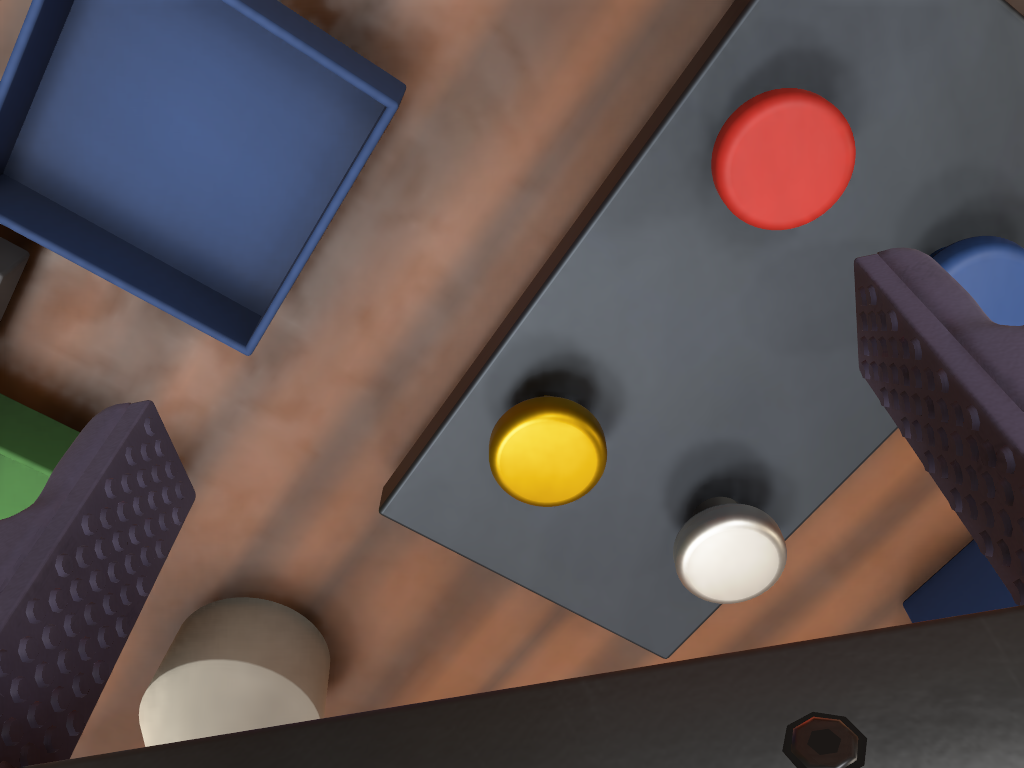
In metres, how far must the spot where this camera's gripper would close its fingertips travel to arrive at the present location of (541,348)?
0.177

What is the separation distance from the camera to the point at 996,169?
0.984 ft

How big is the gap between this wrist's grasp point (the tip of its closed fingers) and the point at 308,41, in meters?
0.167

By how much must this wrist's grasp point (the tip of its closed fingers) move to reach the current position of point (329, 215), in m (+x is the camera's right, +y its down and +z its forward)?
(-0.055, -0.052, 0.142)

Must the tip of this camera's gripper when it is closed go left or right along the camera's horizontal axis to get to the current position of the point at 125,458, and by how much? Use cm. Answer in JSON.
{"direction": "left", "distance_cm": 5.6}

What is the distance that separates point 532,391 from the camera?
0.337m

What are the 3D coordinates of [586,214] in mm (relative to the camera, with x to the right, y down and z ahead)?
(25, -56, 315)

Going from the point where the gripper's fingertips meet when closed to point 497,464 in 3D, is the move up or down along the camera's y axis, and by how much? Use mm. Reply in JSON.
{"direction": "down", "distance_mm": 27}

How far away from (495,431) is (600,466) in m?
0.037

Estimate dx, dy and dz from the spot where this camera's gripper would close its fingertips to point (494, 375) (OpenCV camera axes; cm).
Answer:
(-0.5, -0.3, 18.1)

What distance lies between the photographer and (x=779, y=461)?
35.2 cm

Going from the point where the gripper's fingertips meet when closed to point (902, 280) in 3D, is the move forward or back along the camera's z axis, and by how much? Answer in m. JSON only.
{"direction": "back", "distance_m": 0.021}

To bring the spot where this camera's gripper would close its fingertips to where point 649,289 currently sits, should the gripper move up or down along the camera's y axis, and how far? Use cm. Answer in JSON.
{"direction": "up", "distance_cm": 3.2}

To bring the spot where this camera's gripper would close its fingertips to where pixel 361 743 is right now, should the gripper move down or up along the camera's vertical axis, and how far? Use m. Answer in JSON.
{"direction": "down", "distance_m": 0.024}

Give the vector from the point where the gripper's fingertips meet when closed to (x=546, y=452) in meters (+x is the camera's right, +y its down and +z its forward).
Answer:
(0.013, 0.023, 0.164)

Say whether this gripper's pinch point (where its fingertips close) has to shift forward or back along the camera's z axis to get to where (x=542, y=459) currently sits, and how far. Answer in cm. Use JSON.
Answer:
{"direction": "forward", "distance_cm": 16.5}

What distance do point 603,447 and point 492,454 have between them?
0.122 feet

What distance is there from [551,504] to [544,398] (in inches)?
1.50

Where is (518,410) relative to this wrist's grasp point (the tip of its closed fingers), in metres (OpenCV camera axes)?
(0.004, 0.009, 0.162)

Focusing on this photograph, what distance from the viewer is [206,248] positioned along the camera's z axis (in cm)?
32.6
